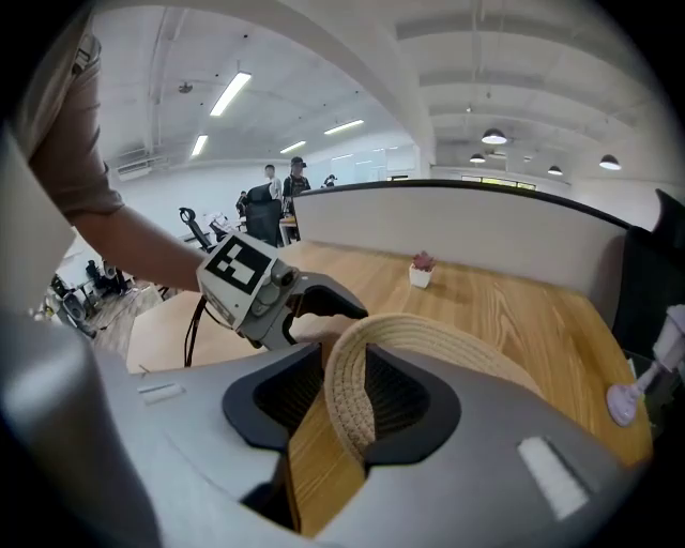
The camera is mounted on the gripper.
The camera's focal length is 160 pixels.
1. If I'm looking through this camera, how far away is the low partition at (481, 236) (inches)? Don't guess: give N/A if it isn't shown.
Approximately 15.7 inches
